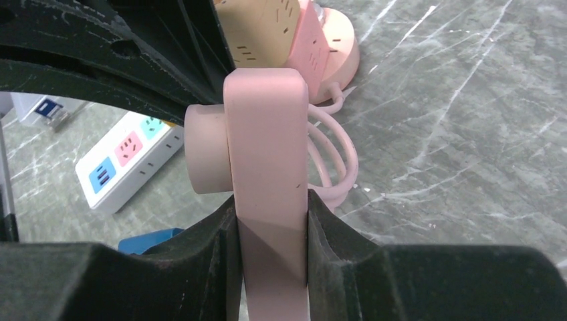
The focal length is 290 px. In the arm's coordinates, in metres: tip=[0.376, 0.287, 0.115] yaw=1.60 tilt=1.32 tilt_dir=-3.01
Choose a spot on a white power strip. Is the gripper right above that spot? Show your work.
White power strip: pixel (142, 142)
Going straight down, the gripper lands at: (277, 195)
Offset right in the image: about -0.196 m
Offset up in the image: about 0.104 m
Image right, in the arm's axes = (cos(yaw), sin(yaw)) = (cos(1.60), sin(1.60)) = (-0.029, 1.000)
Image up, in the arm's axes = (-sin(yaw), cos(yaw)) = (-1.000, -0.029)
Move = offset right * image right + offset up * image up = -0.196 * (-0.029, 1.000) + 0.104 * (-1.000, -0.029) = (-0.098, -0.199) m
Target = tip + move = (0.376, 0.287) + (-0.098, -0.199) = (0.278, 0.088) m
Distance to move = sqrt((-0.098)^2 + (-0.199)^2) = 0.222 m
Lined up (within 0.02 m)? 0.222 >= 0.02, so no
